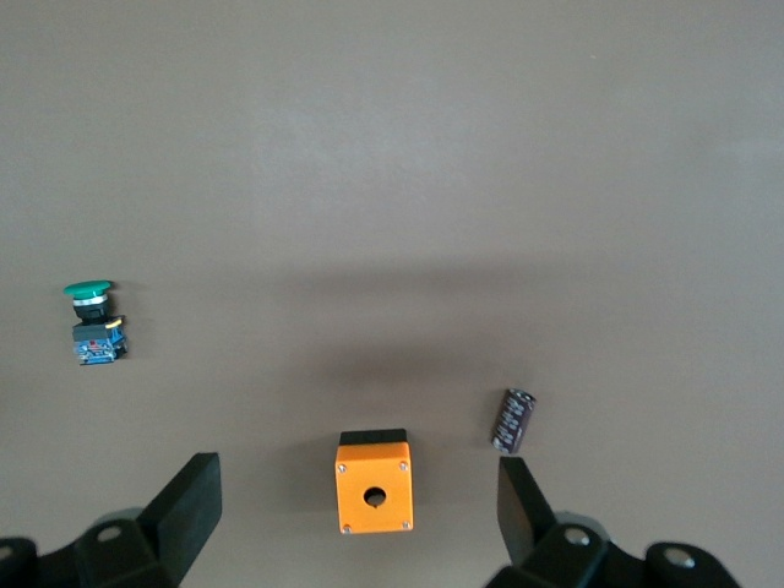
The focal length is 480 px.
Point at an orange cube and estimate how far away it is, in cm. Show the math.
Pixel: (374, 480)
Edges: (371, 430), (376, 533)
Size in the image = √((376 − 371)² + (533 − 430)²) = 103 px
Real size ≈ 9.9 cm
Depth = focal length × real size ÷ size in the image = 480 × 9.9 ÷ 103 = 46.1 cm
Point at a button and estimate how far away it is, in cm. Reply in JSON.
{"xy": [92, 324], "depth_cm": 45.3}
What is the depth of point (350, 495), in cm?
45.5
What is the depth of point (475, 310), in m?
0.487
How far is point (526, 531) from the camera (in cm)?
11.7
